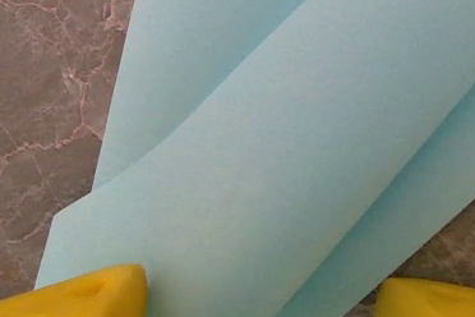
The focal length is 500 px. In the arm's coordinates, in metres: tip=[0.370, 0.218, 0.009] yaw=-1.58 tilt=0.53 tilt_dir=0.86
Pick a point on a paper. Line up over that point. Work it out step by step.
Paper: pixel (295, 65)
Spot straight below the gripper: (272, 288)
Error right in the image ≈ 0.005 m
Error up in the image ≈ 0.042 m
Image right, in the arm's axes = (cos(yaw), sin(yaw)) = (cos(-1.58), sin(-1.58)) = (-0.009, -1.000)
Image up, in the arm's axes = (-sin(yaw), cos(yaw)) = (1.000, -0.009)
Move = error right * image right + error up * image up = 0.005 * (-0.009, -1.000) + 0.042 * (1.000, -0.009) = (0.042, -0.005) m
Target = tip + move = (0.370, 0.218) + (0.042, -0.005) = (0.412, 0.213) m
Distance to move = sqrt(0.042^2 + (-0.005)^2) = 0.042 m
Lined up to begin with (within 0.02 m)? 0.042 >= 0.02, so no
